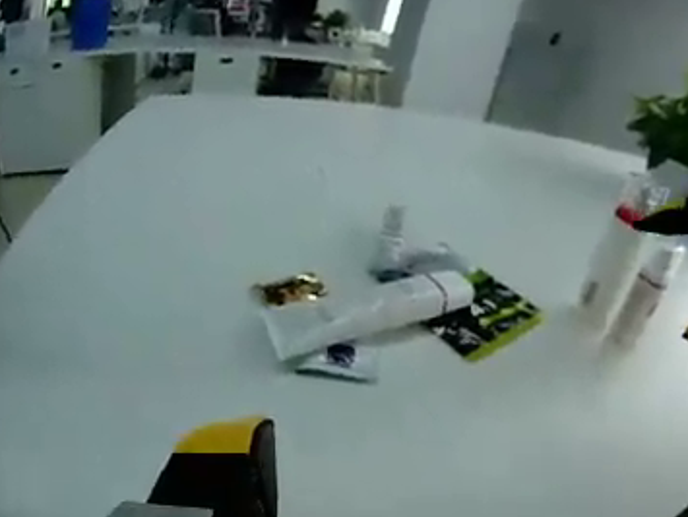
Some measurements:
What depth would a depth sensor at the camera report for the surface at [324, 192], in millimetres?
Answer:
Approximately 578mm.
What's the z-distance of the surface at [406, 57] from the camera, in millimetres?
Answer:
Approximately 2652mm.
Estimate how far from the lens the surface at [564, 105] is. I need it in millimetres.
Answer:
Approximately 2662mm.
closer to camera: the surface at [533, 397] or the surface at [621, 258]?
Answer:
The surface at [533, 397].
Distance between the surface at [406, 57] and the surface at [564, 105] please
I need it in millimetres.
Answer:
Approximately 1292mm.
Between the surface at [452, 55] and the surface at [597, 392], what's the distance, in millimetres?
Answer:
Approximately 2807mm.
